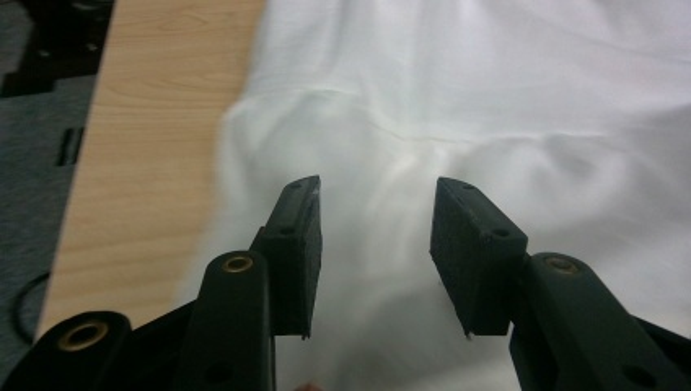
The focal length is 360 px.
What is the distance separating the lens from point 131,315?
14.9 cm

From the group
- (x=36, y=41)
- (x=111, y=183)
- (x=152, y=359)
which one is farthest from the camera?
(x=36, y=41)

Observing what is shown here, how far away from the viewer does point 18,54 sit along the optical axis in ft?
3.623

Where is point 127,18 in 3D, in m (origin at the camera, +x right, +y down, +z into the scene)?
(-0.149, -0.121, 0.240)

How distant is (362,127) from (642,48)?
17.7 cm

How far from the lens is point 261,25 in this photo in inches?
9.10

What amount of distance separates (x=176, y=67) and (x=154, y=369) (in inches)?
7.97

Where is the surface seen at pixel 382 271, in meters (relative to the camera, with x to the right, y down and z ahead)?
(0.016, 0.033, 0.155)

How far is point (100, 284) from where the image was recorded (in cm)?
15.5

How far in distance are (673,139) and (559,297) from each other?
18.3cm

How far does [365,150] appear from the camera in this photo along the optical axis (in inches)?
7.26

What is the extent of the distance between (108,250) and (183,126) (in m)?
0.075

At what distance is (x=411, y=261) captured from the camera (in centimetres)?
15.7

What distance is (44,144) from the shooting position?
0.955 m

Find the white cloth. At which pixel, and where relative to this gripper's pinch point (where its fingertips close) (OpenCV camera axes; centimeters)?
[489,98], offset (7.1, -6.2, 8.4)

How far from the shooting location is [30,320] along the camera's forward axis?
742 millimetres

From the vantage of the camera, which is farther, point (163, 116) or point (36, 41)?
point (36, 41)
